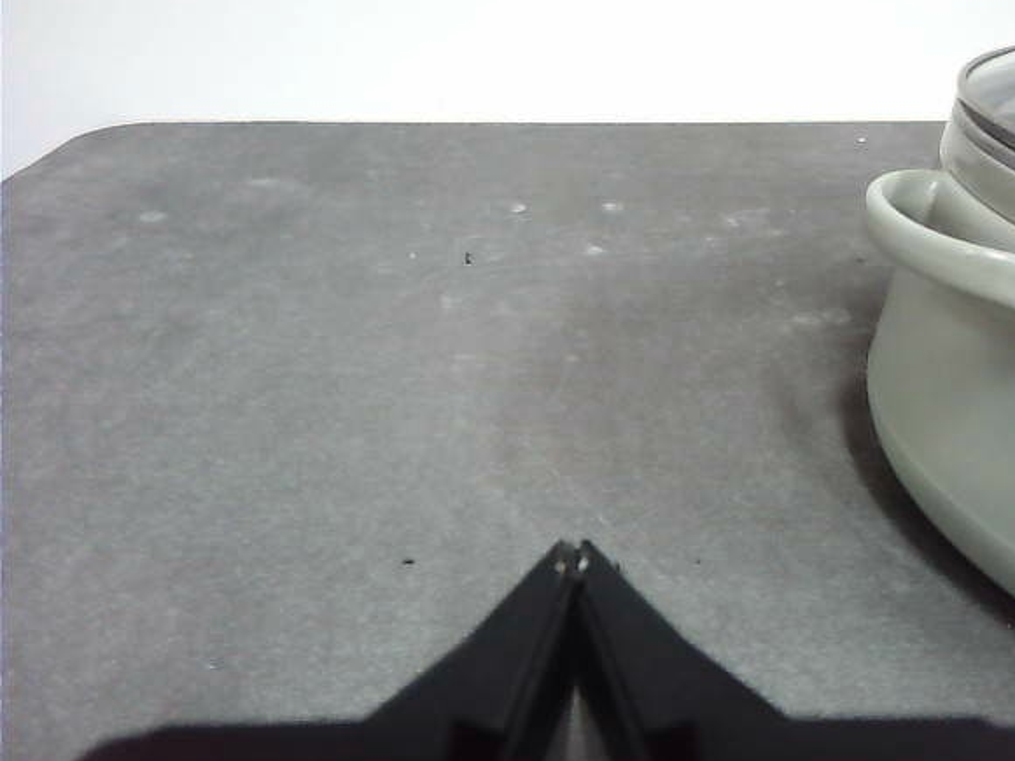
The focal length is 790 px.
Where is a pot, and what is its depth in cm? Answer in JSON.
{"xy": [993, 363], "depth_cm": 22.5}
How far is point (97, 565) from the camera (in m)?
0.272
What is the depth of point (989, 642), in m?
0.250
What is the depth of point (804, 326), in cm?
41.4
